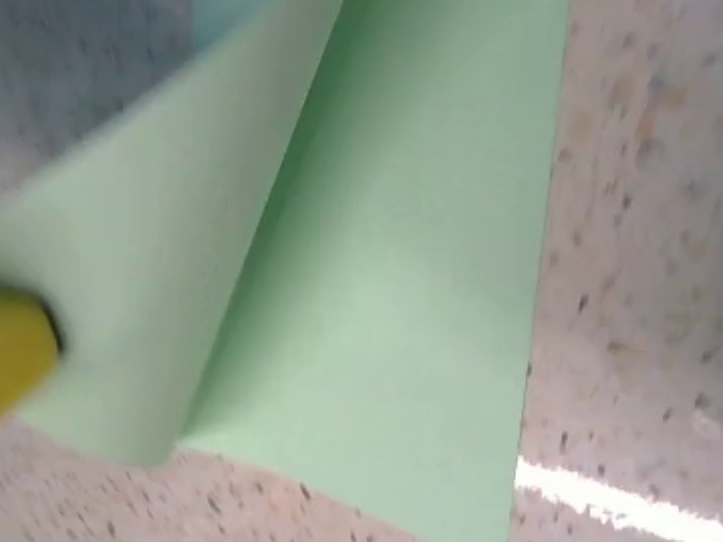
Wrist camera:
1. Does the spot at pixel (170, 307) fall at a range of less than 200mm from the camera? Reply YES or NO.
YES.
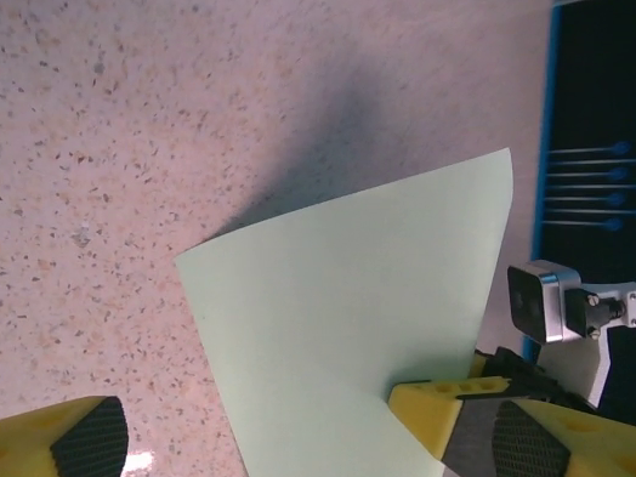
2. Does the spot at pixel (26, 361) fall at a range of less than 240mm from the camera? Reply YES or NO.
YES.
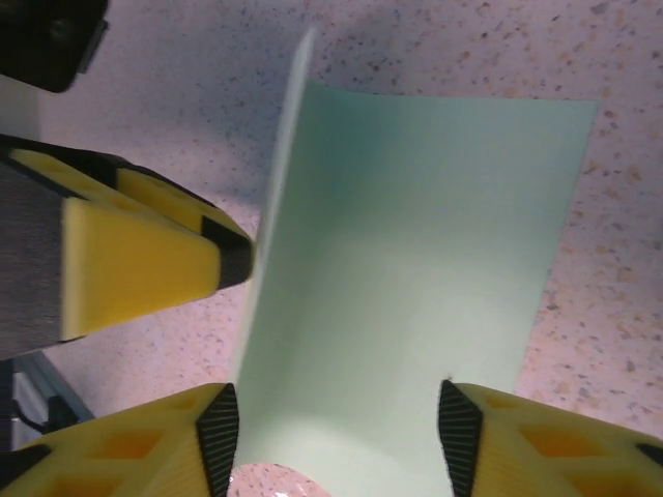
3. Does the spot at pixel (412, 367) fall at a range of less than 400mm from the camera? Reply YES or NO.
YES.
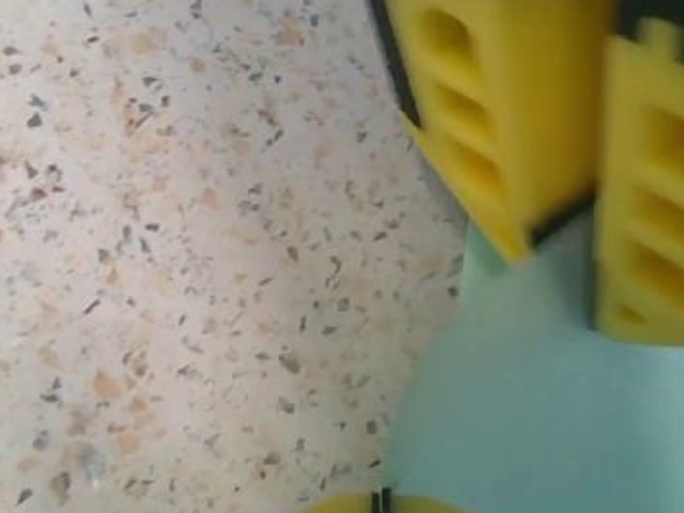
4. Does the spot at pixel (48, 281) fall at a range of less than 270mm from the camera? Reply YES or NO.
YES.
